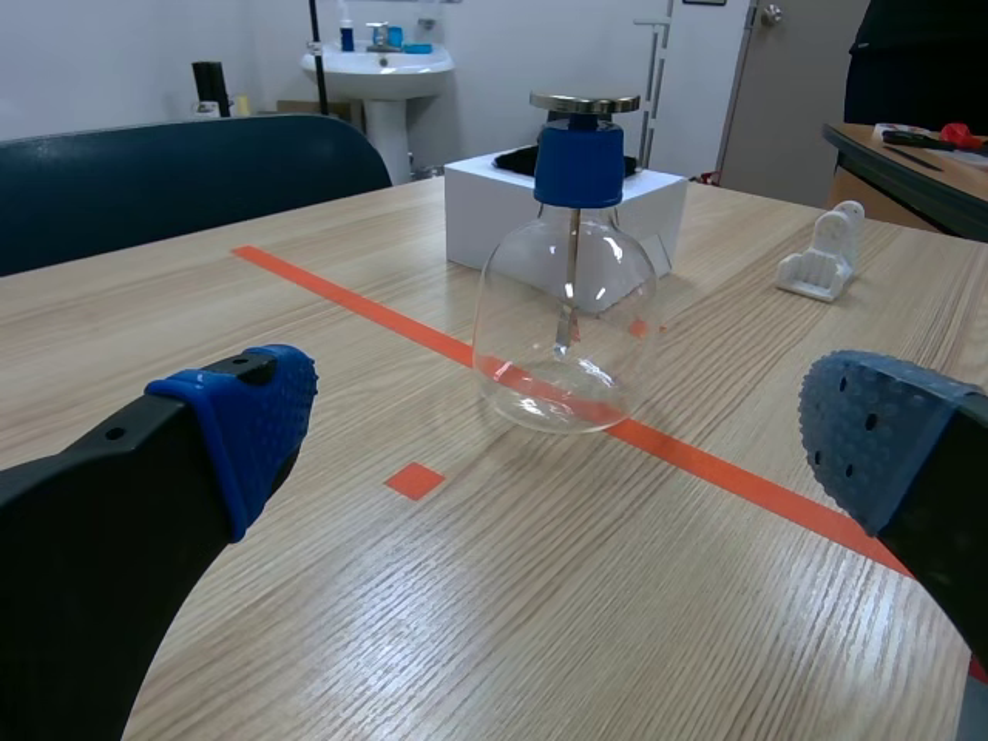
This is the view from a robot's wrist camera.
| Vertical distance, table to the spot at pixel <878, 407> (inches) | 5.2 |
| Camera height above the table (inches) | 7.1 |
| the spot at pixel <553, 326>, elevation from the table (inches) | 2.4 |
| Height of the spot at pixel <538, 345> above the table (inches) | 2.0 |
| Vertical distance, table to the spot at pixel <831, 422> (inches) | 4.9 |
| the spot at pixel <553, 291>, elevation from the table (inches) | 3.0 |
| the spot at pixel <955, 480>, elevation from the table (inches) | 5.1 |
